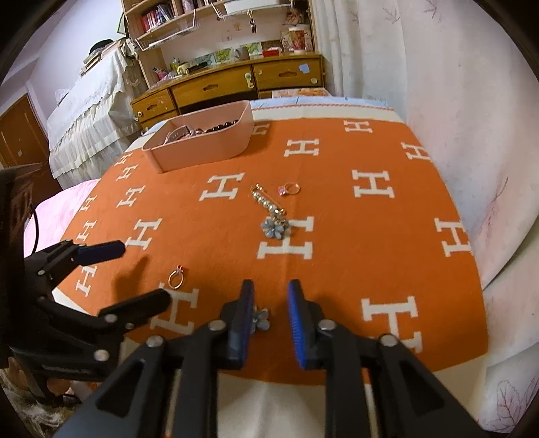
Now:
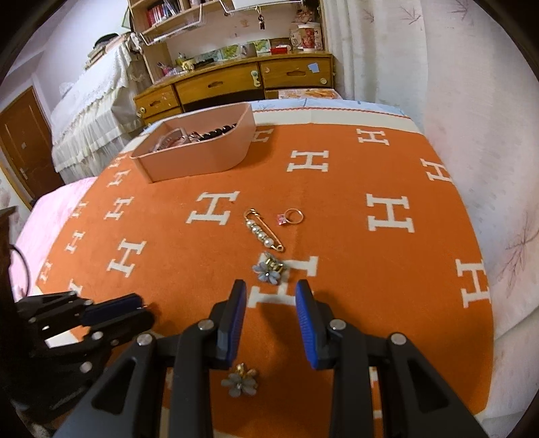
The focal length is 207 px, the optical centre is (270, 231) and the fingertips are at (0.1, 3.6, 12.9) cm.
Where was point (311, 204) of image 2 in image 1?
[306, 179]
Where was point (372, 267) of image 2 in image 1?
[359, 223]
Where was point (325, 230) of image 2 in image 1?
[319, 198]
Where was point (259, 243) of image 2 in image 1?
[265, 209]
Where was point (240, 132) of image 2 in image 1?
[242, 125]
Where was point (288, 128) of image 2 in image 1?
[283, 122]
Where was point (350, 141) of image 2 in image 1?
[338, 131]
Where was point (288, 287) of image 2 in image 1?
[291, 240]
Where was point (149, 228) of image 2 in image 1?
[163, 208]
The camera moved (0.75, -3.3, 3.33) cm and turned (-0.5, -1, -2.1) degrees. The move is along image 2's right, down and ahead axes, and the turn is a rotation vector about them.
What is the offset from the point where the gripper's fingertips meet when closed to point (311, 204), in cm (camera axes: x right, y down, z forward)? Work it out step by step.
In image 1: (306, 179)
Lens distortion: small
With the camera's turn undone = (306, 179) rotated by (0.5, 1, 2.1) degrees = (312, 178)
Parallax in y = 178 − 204 = -26 px
Pixels from centre = 178 − 231 = -53 px
Depth = (focal length × move down − pixels from centre × move ahead) / parallax = (207 × (-3.3) − (-53) × 3.33) / (-26) = (-683.1 − (-176.49)) / (-26) = -506.61 / (-26) = 19.5 cm
Right of the camera = (x − centre x) × depth / focal length = (311 − 270) × 19.5 / 207 = 3.9 cm
Down from the camera = (y − centre y) × depth / focal length = (204 − 231) × 19.5 / 207 = -2.5 cm
Offset = (right, down, depth) − fingertips = (3.9, -2.5, 19.5) − (0.1, 3.6, 12.9) = (3.8, -6.1, 6.6) cm
Between the fingers? no
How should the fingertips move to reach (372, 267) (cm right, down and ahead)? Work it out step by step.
In image 1: (359, 223)
Lens distortion: too large to triangulate
Estimated depth ≈ 14.1 cm
Right of the camera ≈ 7.7 cm
Down from the camera ≈ 2.7 cm
Offset = (right, down, depth) − fingertips = (7.7, 2.7, 14.1) − (0.1, 3.6, 12.9) = (7.6, -0.9, 1.2) cm
Between the fingers? no
